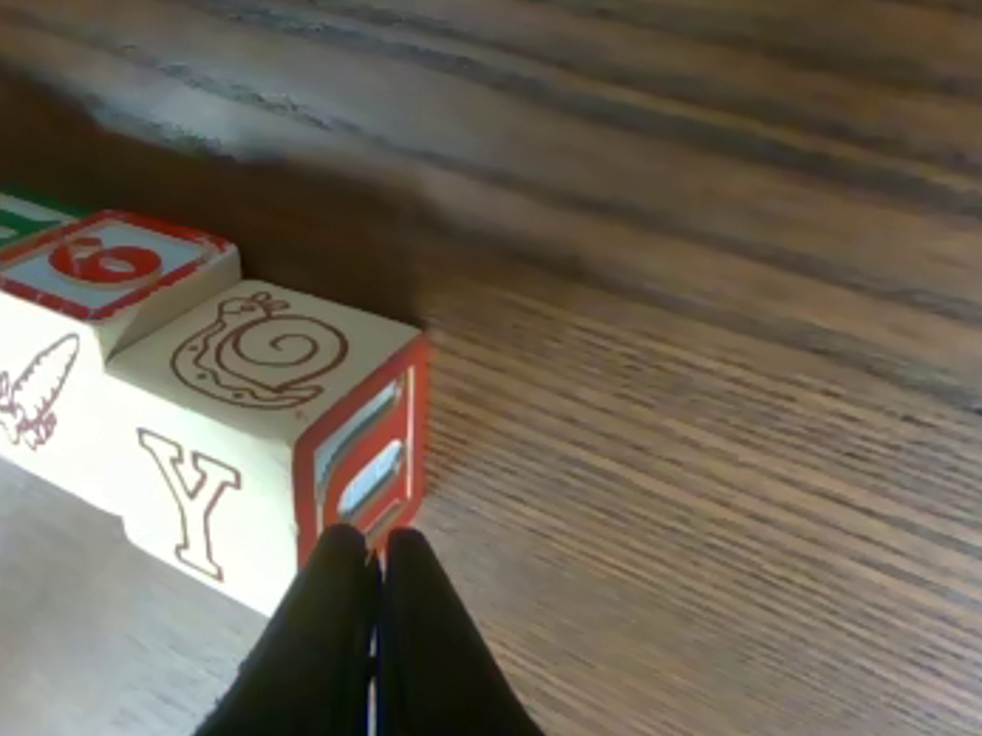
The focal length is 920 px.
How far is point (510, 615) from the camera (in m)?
0.13
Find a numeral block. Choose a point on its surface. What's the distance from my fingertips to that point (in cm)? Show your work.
Where the fingertips would meet: pixel (366, 572), depth ≈ 9.5 cm
Numeral block: pixel (66, 295), depth ≈ 11.9 cm
Forward = object depth - fingertip depth = 11.9 - 9.5 = 2.4 cm
Right of the fingertips ≈ -3.9 cm
Down from the fingertips ≈ -2.7 cm
Total distance = √(forward² + right² + down²) = √(2.4² + (-3.9)² + (-2.7)²) = 5.3 cm
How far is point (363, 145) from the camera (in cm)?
12.0
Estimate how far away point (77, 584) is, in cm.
20.2
